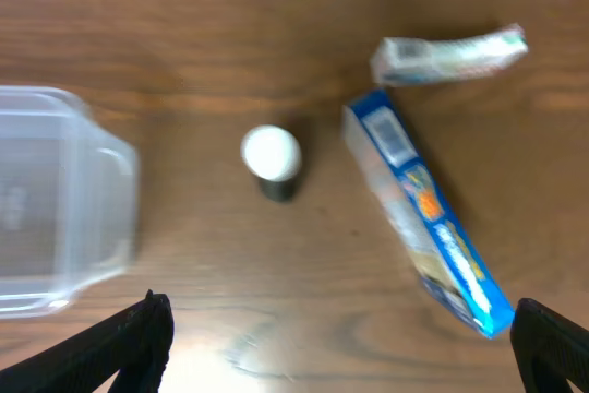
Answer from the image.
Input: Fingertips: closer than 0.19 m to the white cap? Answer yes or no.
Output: yes
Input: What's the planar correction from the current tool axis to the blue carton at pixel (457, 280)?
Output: right 0.071 m; down 0.067 m
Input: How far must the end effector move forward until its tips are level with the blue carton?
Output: 0.105 m
